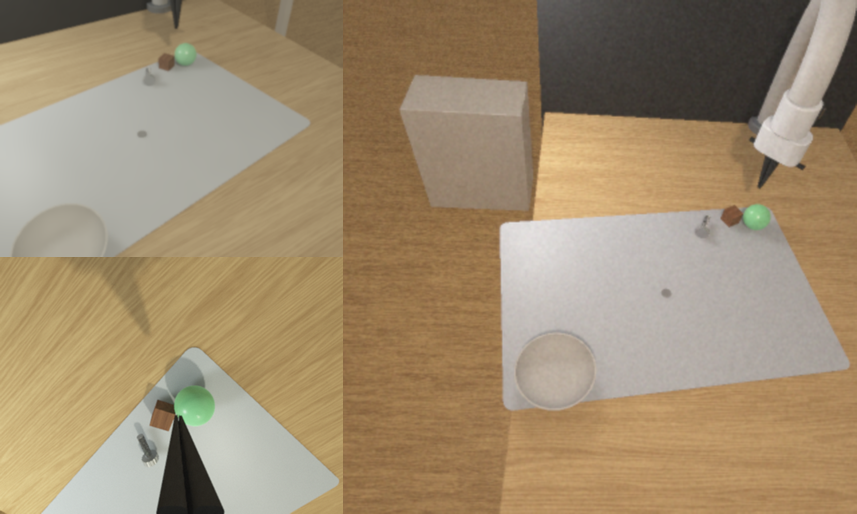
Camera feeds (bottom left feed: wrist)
For this image, is the ball at (195,405) less than 9 cm away from the camera? -> No.
Measure the straight-line distance from the ball at (195,405) to the cube at (163,415). Report lengths in cm. -> 6 cm.
In terms of distance to the camera, which is greater: the cube at (163,415) or the point at (227,423)? -> The point at (227,423).
Guess how far the bolt at (149,455) is from the lens. Report lengths in cm. -> 26 cm.
Measure how far the bolt at (149,455) and the point at (167,366) are from each other. Report lengths in cm. -> 15 cm.
So how much further back is the point at (271,436) than the point at (128,359), then? Report lengths in cm. -> 4 cm.
Is the point at (208,340) less than 30 cm away from where the picture was taken? -> Yes.
